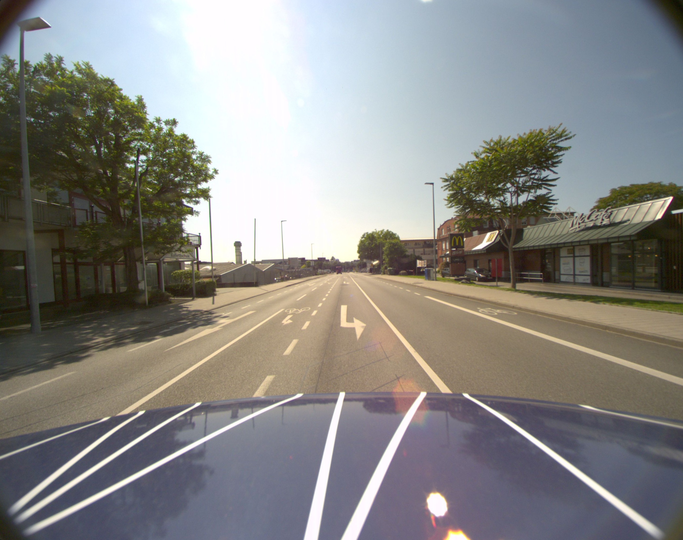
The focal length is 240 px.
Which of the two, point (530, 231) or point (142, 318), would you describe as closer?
point (142, 318)

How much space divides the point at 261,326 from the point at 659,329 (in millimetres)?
9934

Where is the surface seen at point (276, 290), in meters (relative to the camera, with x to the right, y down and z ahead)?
(-6.12, 1.65, 21.95)

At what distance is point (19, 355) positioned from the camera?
5.60 metres

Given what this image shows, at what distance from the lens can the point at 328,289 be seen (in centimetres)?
2019

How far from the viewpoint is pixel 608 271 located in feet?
54.9

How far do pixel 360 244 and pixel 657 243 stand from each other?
49801 mm

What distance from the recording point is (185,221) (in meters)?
14.6

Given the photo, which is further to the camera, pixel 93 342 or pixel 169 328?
pixel 169 328

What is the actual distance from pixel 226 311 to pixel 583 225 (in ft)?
80.9

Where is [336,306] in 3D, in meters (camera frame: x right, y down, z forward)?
(-0.27, 1.49, 10.72)

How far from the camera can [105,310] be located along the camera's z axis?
465 inches

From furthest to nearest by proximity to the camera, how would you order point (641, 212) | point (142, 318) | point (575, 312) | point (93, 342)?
point (641, 212)
point (142, 318)
point (575, 312)
point (93, 342)

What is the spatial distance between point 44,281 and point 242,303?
9.38 metres

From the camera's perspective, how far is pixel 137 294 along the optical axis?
1216cm

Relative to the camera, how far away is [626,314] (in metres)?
6.90

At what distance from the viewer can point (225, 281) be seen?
93.8 ft

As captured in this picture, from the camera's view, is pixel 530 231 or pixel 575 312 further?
pixel 530 231

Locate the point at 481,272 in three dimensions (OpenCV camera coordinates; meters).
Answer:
(15.45, -0.03, 26.80)

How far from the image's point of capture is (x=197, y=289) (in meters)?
16.2

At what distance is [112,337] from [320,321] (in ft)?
20.2

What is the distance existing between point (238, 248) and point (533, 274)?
46675mm

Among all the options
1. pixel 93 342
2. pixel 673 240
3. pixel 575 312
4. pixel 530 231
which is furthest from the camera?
pixel 530 231
